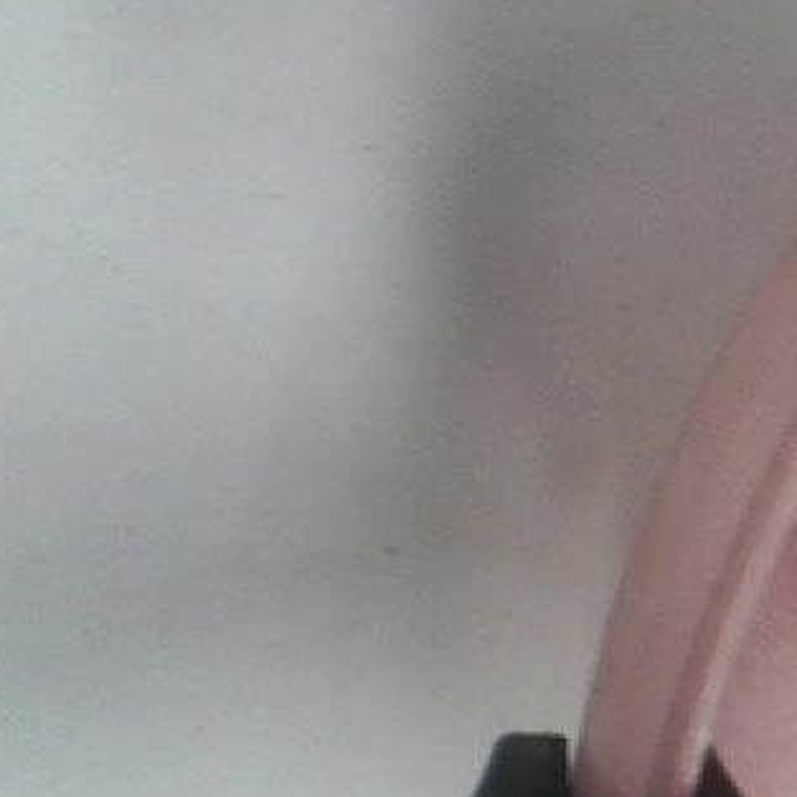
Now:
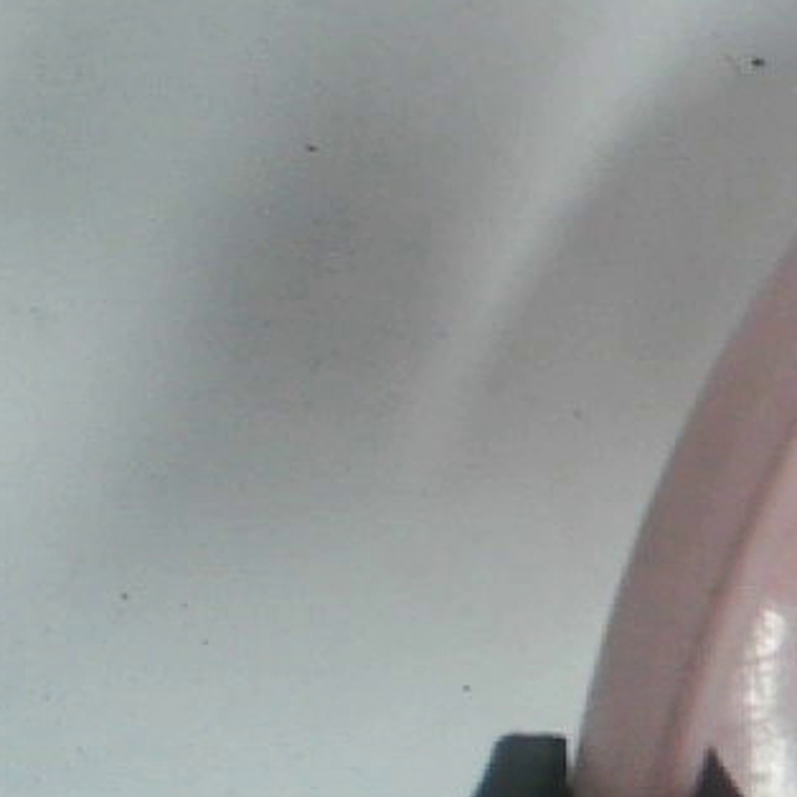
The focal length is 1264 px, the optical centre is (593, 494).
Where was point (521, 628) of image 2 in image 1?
out of view
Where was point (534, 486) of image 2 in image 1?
[325, 690]
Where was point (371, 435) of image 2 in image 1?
[36, 724]
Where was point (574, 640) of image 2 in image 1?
out of view
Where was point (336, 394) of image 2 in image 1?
out of view
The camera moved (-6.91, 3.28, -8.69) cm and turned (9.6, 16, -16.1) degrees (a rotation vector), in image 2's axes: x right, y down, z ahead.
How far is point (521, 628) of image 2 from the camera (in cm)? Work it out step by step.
Match in image 1: out of view, so can't triangulate
Estimated depth ≈ 22.3 cm
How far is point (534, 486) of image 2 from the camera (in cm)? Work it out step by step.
Match in image 1: (325, 690)
Lens distortion: small
Corrected for the turn = (325, 690) rotated by (-9.6, -16, 16.1) degrees = (-180, 798)
Shift in x = -180 − 534 = -714 px
Pixels from centre = -180 − 593 = -773 px
Depth = (focal length × move right − pixels from centre × move ahead) / shift = (1264 × (-6.91) − (-773) × (-8.69)) / (-714) = (-8734.24 − 6717.37) / (-714) = -15451.61 / (-714) = 21.6 cm
